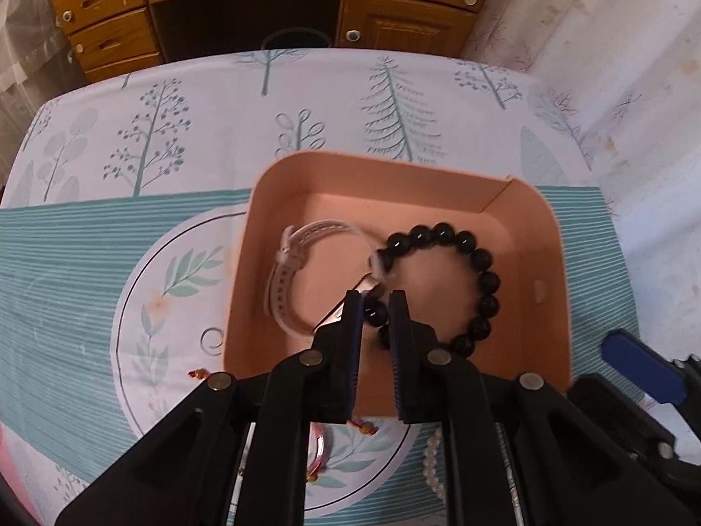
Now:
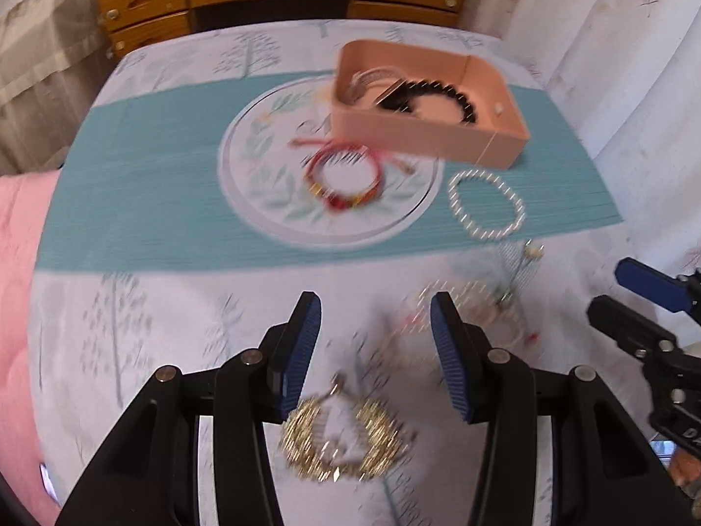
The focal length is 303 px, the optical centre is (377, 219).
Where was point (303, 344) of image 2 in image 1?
on the gripper
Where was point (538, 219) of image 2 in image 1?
hidden
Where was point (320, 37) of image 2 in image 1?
[259, 94]
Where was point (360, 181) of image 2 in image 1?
hidden
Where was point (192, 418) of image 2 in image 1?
on the gripper
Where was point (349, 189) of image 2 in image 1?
hidden
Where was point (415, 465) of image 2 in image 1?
out of view
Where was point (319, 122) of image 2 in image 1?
hidden
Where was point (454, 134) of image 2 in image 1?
hidden
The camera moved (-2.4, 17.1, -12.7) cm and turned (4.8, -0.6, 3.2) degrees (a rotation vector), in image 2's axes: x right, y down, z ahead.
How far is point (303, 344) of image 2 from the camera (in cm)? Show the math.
Match in image 1: it moves with the camera, so can't triangulate
Estimated depth ≈ 9.2 cm
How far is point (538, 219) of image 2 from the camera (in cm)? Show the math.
Match in image 1: hidden, so can't triangulate
Estimated depth ≈ 25.8 cm
